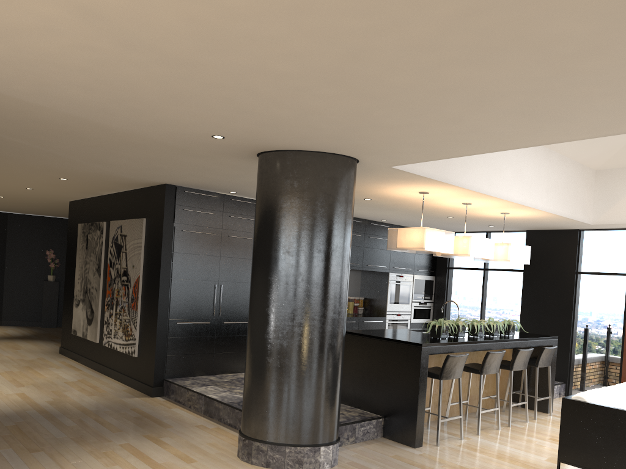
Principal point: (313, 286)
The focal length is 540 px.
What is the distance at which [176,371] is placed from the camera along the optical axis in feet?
23.2

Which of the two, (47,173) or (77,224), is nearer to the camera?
(47,173)

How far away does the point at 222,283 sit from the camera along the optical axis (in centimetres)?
747

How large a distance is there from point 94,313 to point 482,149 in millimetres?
6520

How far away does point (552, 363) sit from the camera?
747 centimetres

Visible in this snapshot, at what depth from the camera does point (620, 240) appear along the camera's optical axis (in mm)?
8365

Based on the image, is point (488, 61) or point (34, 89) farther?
point (34, 89)

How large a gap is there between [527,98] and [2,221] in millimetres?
13147

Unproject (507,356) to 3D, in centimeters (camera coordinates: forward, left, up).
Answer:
(778, -281, -102)

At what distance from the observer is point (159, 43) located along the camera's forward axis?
2582 mm

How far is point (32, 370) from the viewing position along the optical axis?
26.4ft

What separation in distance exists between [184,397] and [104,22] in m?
4.92

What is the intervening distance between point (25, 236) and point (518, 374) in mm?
11579

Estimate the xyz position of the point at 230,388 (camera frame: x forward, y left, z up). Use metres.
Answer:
(6.72, 1.03, -1.27)

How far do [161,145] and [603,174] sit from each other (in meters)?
6.54

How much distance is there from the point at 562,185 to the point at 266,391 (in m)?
5.21

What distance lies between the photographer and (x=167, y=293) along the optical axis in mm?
6951

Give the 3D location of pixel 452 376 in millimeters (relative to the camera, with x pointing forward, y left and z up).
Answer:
(5735, -1478, -961)

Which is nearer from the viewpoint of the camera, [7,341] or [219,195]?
[219,195]

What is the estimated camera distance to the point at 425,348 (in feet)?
18.0

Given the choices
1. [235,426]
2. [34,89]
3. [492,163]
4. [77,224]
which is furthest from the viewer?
[77,224]

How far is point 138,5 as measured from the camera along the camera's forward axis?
7.30ft

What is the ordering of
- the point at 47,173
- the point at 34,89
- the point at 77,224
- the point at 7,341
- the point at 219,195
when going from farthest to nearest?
the point at 7,341 → the point at 77,224 → the point at 219,195 → the point at 47,173 → the point at 34,89
